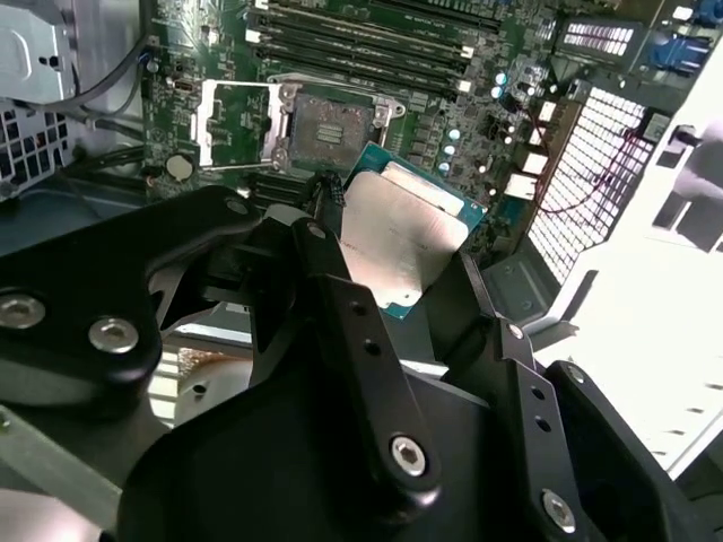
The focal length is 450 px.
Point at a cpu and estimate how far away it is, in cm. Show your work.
Pixel: (407, 220)
Opposite edges: (345, 203), (445, 266)
Apparent size = sqrt((445 - 345)**2 + (266 - 203)**2) = 118 px
Physical size ~ 4.2 cm
Distance = focal length * physical size / apparent size = 450 * 4.2 / 118 = 16.0 cm
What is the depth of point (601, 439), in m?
0.10
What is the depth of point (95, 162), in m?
0.37
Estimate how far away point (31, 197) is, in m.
0.35
